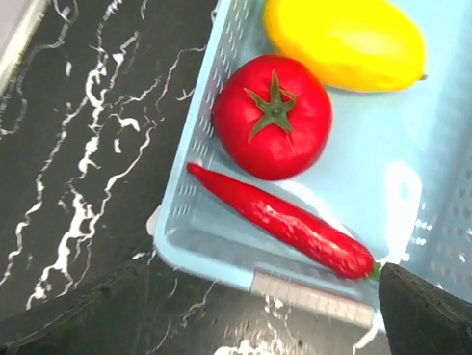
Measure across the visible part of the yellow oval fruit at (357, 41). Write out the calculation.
Physical size ≈ 11.0 cm
Edge pixels: (268, 35), (425, 46)
Size in pixels = sqrt((425 - 268)^2 + (46 - 35)^2) = 157 px
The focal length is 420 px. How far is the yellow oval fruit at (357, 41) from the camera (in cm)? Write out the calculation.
Distance = focal length * physical size / size in pixels = 420 * 11.0 / 157 = 29.4 cm
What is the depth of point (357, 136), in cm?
32.9
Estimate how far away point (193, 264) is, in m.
0.249
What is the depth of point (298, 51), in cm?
28.3
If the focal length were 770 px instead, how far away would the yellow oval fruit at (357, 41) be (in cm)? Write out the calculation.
Distance = focal length * physical size / size in pixels = 770 * 11.0 / 157 = 53.9 cm
